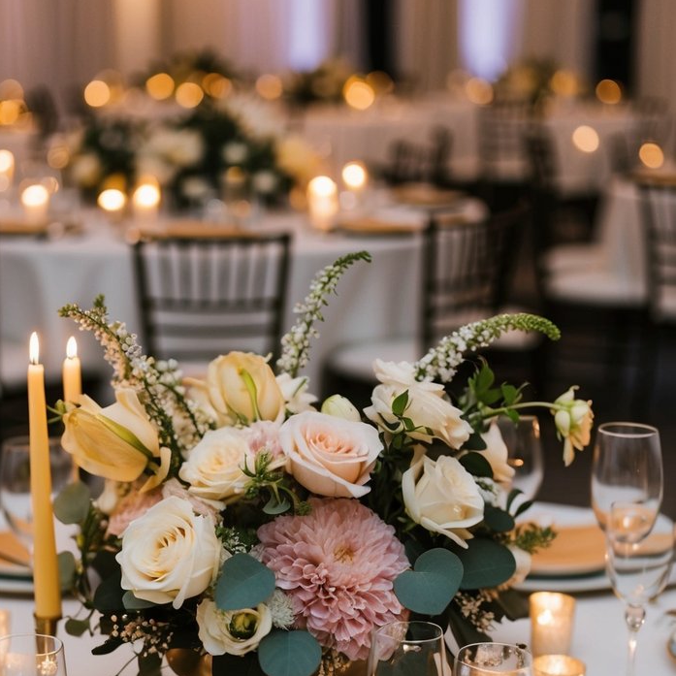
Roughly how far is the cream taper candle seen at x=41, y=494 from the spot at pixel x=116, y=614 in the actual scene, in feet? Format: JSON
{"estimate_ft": 0.4}
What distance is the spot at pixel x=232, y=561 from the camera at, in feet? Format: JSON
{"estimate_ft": 5.7}
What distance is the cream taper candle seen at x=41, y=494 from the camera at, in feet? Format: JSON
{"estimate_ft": 6.1}
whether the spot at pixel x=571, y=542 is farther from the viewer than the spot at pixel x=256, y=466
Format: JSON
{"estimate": true}
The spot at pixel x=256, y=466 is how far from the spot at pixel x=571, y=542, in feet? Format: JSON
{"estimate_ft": 2.5}
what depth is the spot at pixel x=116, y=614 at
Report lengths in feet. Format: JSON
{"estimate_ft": 6.0}
